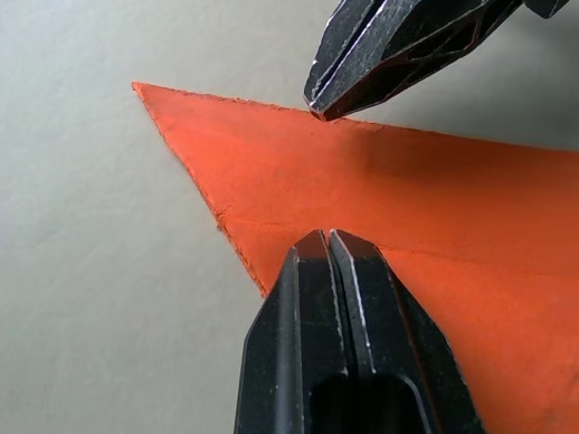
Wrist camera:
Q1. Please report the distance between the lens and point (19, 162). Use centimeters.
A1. 12.0 cm

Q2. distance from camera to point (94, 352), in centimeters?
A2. 9.4 cm

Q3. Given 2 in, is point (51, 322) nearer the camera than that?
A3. no

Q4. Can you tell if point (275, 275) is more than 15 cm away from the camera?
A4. no

